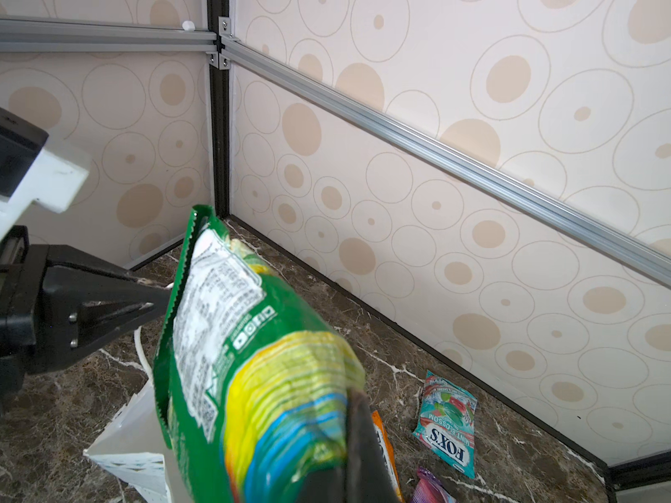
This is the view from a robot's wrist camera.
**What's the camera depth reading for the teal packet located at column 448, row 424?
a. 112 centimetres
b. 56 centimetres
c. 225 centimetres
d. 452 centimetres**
b.

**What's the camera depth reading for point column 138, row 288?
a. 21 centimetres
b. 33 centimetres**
a.

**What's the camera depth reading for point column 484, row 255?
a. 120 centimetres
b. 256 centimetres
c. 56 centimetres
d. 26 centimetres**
c.

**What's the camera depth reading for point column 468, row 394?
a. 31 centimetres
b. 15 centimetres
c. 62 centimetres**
c.

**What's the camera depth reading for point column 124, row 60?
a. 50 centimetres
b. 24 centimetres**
a.

